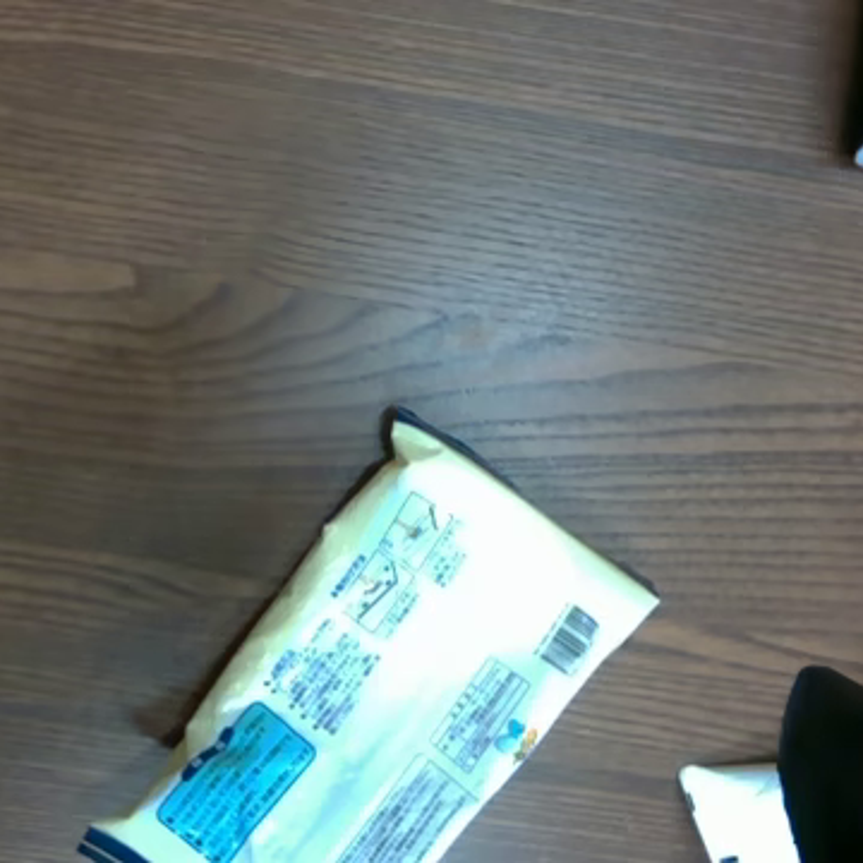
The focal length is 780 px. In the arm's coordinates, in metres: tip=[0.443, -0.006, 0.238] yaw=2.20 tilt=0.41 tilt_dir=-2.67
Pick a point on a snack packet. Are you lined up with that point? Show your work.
Snack packet: pixel (447, 619)
Spot straight below the gripper: (321, 481)
Error right in the picture ≈ 0.051 m
Error up in the picture ≈ -0.053 m
Picture right, in the arm's axes = (cos(yaw), sin(yaw)) = (cos(2.20), sin(2.20)) = (-0.589, 0.808)
Picture up, in the arm's axes = (-sin(yaw), cos(yaw)) = (-0.808, -0.589)
Move = error right · picture right + error up · picture up = 0.051 · (-0.589, 0.808) + (-0.053) · (-0.808, -0.589) = (0.013, 0.072) m
Goal = tip + move = (0.443, -0.006) + (0.013, 0.072) = (0.456, 0.066) m
Length of the move = √(0.013² + 0.072²) = 0.073 m
Lined up (within 0.02 m)? 0.073 ≥ 0.02, so no
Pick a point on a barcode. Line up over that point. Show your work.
Barcode: pixel (569, 643)
Spot straight below the gripper: (321, 481)
Error right in the picture ≈ 0.099 m
Error up in the picture ≈ -0.060 m
Picture right, in the arm's axes = (cos(yaw), sin(yaw)) = (cos(2.20), sin(2.20)) = (-0.589, 0.808)
Picture up, in the arm's axes = (-sin(yaw), cos(yaw)) = (-0.808, -0.589)
Move = error right · picture right + error up · picture up = 0.099 · (-0.589, 0.808) + (-0.060) · (-0.808, -0.589) = (-0.010, 0.115) m
Goal = tip + move = (0.443, -0.006) + (-0.010, 0.115) = (0.433, 0.109) m
Length of the move = √((-0.010)² + 0.115²) = 0.115 m
Already lined up (within 0.02 m)? 0.115 ≥ 0.02, so no
